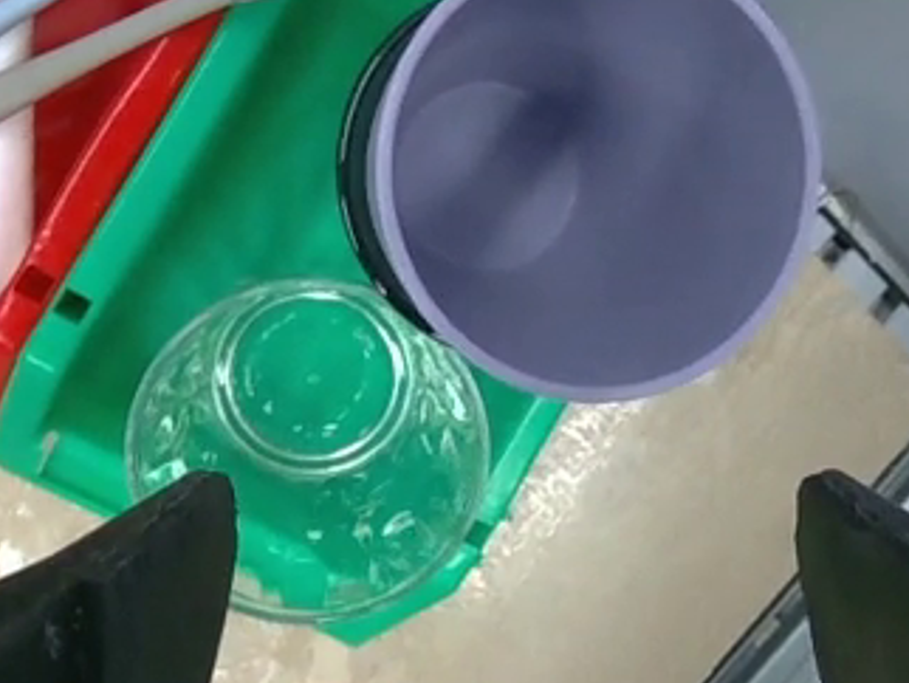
Along the tool axis, the lilac plastic cup sits beyond the tool tip by thirteen centimetres.
